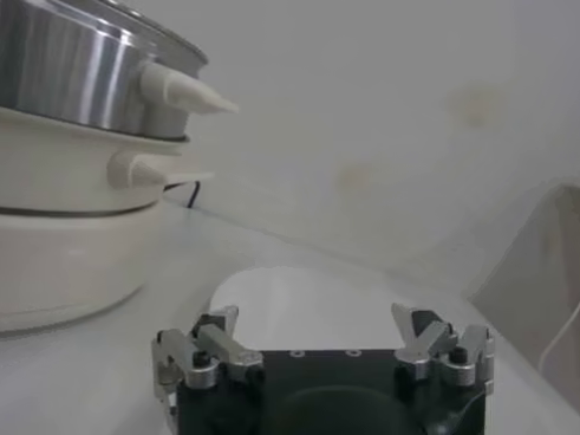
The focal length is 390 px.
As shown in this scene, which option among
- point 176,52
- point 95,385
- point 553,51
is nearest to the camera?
point 95,385

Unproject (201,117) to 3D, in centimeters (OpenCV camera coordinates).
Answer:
(-15.1, -16.9, 66.9)

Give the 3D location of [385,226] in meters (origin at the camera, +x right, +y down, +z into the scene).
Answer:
(0.171, 0.016, 0.694)

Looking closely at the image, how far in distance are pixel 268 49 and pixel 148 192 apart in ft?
1.406

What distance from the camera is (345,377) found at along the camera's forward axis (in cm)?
14.7

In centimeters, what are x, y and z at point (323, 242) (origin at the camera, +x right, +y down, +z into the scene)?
(6.0, 4.6, 69.8)

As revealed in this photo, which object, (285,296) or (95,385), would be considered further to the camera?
(285,296)

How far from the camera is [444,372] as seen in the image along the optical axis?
0.483ft

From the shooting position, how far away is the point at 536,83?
64.9 cm

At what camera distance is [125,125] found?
0.258 metres

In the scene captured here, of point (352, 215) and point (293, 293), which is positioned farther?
point (352, 215)

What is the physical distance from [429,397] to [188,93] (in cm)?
22.2

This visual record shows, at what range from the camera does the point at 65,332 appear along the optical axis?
284mm

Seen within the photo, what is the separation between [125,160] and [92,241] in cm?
6.2

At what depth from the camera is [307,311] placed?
42.6cm

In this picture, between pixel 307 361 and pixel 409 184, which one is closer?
pixel 307 361

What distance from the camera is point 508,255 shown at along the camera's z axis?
0.696 metres

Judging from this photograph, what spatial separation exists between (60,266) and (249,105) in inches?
18.47

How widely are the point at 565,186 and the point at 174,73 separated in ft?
2.283

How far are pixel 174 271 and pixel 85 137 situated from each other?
0.747 ft

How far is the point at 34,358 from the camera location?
252mm

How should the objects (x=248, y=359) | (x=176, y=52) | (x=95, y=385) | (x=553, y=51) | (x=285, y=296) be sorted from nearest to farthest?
(x=248, y=359), (x=95, y=385), (x=176, y=52), (x=285, y=296), (x=553, y=51)

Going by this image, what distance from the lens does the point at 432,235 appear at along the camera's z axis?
695 mm
